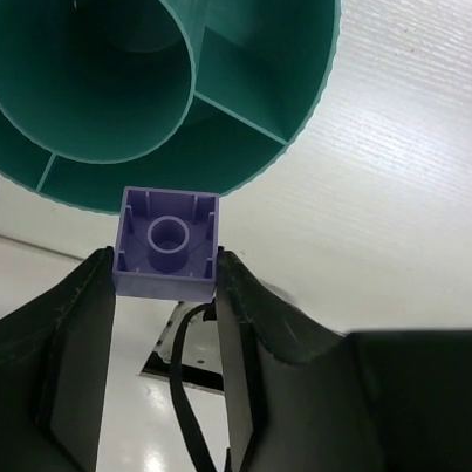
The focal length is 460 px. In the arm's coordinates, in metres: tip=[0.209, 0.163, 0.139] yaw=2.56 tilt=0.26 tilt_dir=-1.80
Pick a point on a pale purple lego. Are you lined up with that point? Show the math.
Pale purple lego: pixel (166, 236)
Where the gripper would land: (165, 259)
Offset right in the picture ≈ 0.001 m
Offset up in the picture ≈ 0.008 m
Picture right, in the arm's axes = (cos(yaw), sin(yaw)) = (cos(2.56), sin(2.56)) = (-0.836, 0.549)
Picture up, in the arm's axes = (-sin(yaw), cos(yaw)) = (-0.549, -0.836)
Move = offset right × picture right + offset up × picture up = 0.001 × (-0.836, 0.549) + 0.008 × (-0.549, -0.836) = (-0.005, -0.006) m
New position = tip + move = (0.209, 0.163) + (-0.005, -0.006) = (0.204, 0.157) m
Length of the move = √((-0.005)² + (-0.006)²) = 0.008 m
Lined up (within 0.02 m)? 0.008 < 0.02, so yes
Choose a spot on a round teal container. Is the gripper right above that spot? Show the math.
Round teal container: pixel (100, 55)
Where the gripper would land: (165, 259)
Offset right in the picture ≈ -0.039 m
Offset up in the picture ≈ 0.037 m
Picture right, in the arm's axes = (cos(yaw), sin(yaw)) = (cos(2.56), sin(2.56)) = (-0.836, 0.549)
Picture up, in the arm's axes = (-sin(yaw), cos(yaw)) = (-0.549, -0.836)
Move = offset right × picture right + offset up × picture up = -0.039 × (-0.836, 0.549) + 0.037 × (-0.549, -0.836) = (0.012, -0.052) m
New position = tip + move = (0.209, 0.163) + (0.012, -0.052) = (0.221, 0.111) m
Length of the move = √(0.012² + (-0.052)²) = 0.053 m
Lined up (within 0.02 m)? 0.053 ≥ 0.02, so no
